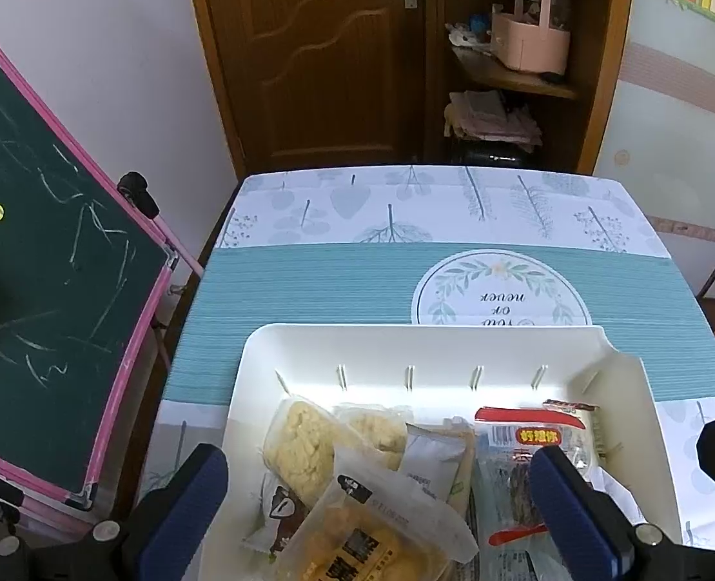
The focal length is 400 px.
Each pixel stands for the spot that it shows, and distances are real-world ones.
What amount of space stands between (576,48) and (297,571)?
1183mm

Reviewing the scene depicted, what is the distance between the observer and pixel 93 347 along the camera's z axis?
52.0 cm

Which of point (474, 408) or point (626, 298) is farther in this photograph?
point (626, 298)

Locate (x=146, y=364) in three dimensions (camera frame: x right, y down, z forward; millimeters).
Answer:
(-651, 209, 1081)

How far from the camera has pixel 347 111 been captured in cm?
153.4

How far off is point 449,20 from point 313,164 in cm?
86.7

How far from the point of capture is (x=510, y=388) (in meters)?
0.339

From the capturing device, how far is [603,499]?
7.1 cm

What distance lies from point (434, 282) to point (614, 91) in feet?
2.591

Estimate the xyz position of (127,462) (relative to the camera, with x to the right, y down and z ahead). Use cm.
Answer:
(-66.7, 46.7, 92.0)

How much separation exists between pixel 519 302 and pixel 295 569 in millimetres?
349

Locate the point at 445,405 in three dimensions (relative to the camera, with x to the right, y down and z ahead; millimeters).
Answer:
(78, 101, 338)

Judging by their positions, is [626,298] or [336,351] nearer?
[336,351]

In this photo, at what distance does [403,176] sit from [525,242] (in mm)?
222

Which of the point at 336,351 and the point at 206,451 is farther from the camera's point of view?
the point at 336,351

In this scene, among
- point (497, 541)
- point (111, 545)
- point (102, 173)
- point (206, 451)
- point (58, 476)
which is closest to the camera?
point (111, 545)

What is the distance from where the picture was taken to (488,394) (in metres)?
0.340

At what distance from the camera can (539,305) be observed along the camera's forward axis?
0.411 m

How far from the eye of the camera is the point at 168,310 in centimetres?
115.3

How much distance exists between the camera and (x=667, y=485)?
0.613 feet

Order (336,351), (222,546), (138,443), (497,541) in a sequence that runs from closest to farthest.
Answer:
(497,541) < (222,546) < (336,351) < (138,443)

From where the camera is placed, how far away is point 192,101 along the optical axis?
1.296 meters

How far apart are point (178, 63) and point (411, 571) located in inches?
60.65
